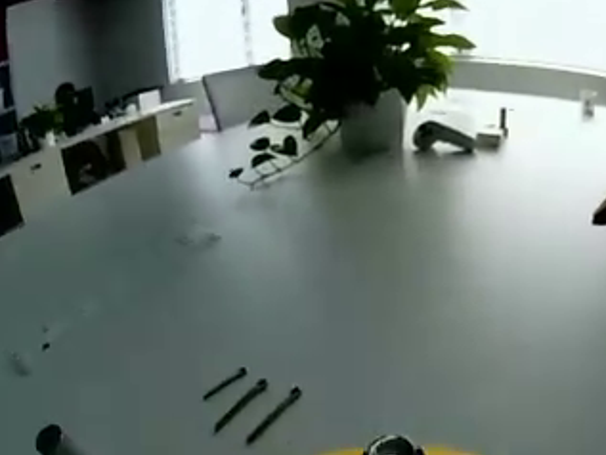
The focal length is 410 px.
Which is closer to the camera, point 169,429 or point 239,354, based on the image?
point 169,429

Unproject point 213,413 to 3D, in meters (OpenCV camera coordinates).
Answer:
(-0.066, 0.124, 0.250)

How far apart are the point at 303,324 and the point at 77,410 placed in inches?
8.15

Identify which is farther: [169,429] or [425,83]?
[425,83]

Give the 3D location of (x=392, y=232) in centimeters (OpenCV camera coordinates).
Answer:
(10.3, 0.5, 45.5)

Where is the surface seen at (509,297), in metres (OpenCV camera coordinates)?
(0.177, 0.059, 0.311)

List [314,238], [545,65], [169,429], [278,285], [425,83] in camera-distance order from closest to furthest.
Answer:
[169,429] → [278,285] → [314,238] → [425,83] → [545,65]

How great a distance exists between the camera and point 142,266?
18.49 inches

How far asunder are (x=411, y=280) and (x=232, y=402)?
19.7 cm

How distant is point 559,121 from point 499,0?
4.406 feet

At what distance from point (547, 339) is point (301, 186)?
456 mm

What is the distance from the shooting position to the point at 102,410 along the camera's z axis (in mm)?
262

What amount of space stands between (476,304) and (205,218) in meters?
0.400

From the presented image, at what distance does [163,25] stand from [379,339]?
4.336m

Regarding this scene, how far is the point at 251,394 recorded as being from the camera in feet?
0.852

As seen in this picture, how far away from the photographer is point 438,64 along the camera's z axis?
72.1cm

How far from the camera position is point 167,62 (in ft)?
12.609

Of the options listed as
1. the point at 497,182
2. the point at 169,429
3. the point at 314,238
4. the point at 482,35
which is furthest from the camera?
the point at 482,35

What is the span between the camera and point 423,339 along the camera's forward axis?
285 mm

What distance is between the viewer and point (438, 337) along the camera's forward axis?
284 mm

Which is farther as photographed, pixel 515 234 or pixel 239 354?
pixel 515 234

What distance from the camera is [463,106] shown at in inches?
48.48

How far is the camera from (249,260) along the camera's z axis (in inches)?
17.29
